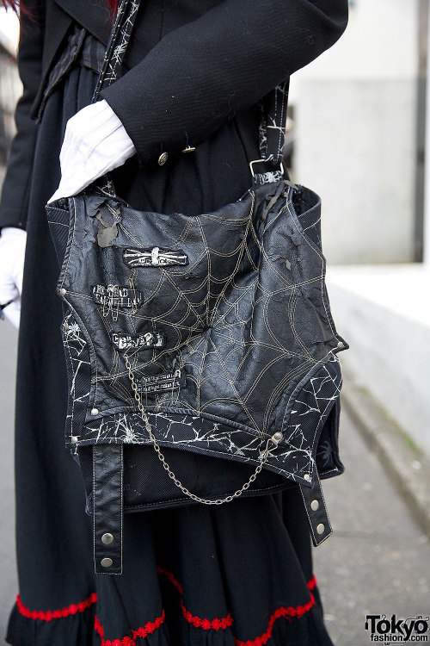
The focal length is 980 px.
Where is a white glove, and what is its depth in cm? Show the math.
Location: (91, 148)
Edge pixels: (48, 202), (113, 110)
Apparent size = sqrt((113 - 48)^2 + (202 - 110)^2) = 113 px
Real size: about 13.4 cm
Depth = focal length * real size / apparent size = 980 * 13.4 / 113 = 116.2 cm
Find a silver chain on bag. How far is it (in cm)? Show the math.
Location: (167, 466)
Edge pixels: (124, 357), (248, 488)
Apparent size = sqrt((248 - 124)^2 + (488 - 357)^2) = 180 px
Real size: about 21.4 cm
Depth = focal length * real size / apparent size = 980 * 21.4 / 180 = 116.5 cm
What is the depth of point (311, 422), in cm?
118.8
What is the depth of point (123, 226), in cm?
116.6
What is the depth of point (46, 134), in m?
1.32
